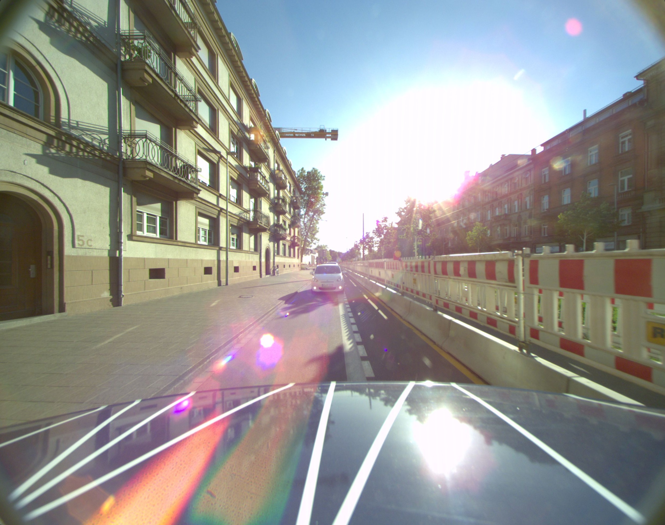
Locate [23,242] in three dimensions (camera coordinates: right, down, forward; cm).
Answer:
(-726, -52, 546)

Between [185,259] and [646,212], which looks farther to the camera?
[646,212]

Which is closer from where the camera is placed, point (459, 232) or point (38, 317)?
point (38, 317)

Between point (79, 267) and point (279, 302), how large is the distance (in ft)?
19.1

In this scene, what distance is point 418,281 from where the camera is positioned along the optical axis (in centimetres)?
540

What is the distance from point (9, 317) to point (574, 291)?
390 inches

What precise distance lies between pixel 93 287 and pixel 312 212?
4402cm

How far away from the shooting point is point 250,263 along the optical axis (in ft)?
61.9

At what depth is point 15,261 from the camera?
17.5ft

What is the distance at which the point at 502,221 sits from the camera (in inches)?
1535

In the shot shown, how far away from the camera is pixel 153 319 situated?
6.51m

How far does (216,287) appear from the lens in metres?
13.5

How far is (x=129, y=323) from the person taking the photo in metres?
6.03

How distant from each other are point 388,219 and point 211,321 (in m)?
20.2

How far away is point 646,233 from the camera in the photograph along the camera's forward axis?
21.5 meters

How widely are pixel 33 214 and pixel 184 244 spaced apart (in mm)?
5203

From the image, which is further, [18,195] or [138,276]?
[138,276]

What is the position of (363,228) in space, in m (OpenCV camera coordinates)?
(4.86, -6.04, 38.66)

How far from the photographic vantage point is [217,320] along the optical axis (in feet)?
21.5

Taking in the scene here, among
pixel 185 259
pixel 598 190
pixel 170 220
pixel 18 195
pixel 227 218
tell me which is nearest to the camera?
pixel 18 195

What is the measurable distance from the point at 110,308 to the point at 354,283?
44.1 feet

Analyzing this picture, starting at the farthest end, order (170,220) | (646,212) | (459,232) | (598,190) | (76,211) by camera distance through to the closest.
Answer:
(459,232) > (598,190) > (646,212) > (170,220) > (76,211)

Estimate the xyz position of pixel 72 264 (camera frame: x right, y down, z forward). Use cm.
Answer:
(-694, -1, 620)
